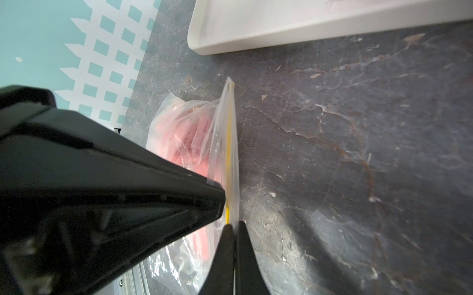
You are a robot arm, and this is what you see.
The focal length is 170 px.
Give the distance from the end effector fingertips to the white tray at (230, 25).
(1) 0.204 m (2) 0.328 m (3) 0.080 m (4) 0.128 m
1
